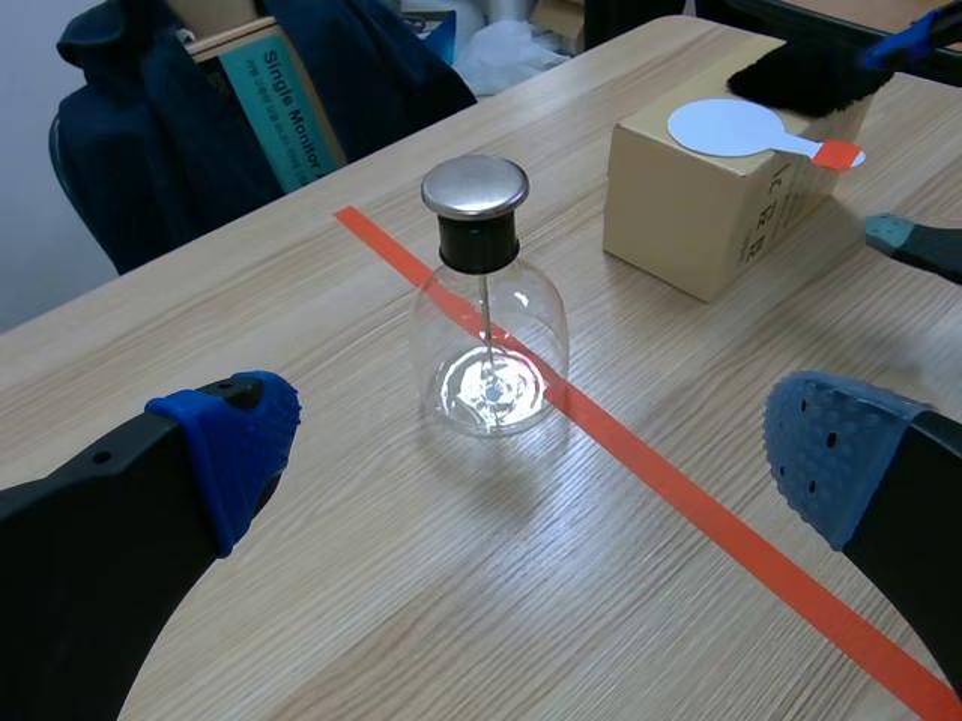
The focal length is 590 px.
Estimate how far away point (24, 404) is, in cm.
41.3
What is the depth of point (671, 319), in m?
0.407
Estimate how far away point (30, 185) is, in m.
0.745
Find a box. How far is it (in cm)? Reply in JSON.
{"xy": [251, 63], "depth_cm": 54.7}
